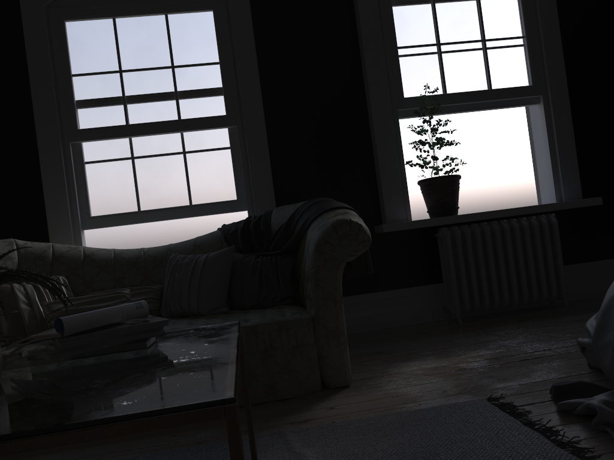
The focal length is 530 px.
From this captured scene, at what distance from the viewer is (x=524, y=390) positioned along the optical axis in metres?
2.53

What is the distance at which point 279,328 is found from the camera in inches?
116

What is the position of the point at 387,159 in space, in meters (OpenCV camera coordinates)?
(0.70, -0.71, 4.62)

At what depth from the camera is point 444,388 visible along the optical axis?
2.73 meters

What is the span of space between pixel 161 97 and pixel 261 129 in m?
0.87

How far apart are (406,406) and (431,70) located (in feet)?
10.7

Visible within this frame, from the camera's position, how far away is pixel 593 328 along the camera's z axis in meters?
2.47

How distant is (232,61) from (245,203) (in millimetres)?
1207

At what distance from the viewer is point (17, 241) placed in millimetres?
3747

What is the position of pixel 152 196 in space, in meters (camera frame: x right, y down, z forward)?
(-1.31, -0.37, 4.48)

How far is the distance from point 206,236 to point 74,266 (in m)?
0.94

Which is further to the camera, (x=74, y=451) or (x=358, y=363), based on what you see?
(x=358, y=363)

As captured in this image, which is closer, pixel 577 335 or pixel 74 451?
pixel 74 451

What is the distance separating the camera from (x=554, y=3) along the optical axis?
4.84 meters

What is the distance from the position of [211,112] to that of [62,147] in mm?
1241

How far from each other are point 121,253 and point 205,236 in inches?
24.3

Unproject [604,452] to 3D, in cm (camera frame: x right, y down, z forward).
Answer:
(100, 71, 178)

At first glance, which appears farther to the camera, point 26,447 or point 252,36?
point 252,36

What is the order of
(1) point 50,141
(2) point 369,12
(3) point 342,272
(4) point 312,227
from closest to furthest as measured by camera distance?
(3) point 342,272, (4) point 312,227, (1) point 50,141, (2) point 369,12

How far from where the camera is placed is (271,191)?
4491mm

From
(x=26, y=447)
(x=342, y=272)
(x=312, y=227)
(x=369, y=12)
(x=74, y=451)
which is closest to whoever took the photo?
(x=26, y=447)

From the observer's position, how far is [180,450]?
7.54 feet

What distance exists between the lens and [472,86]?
15.7 feet
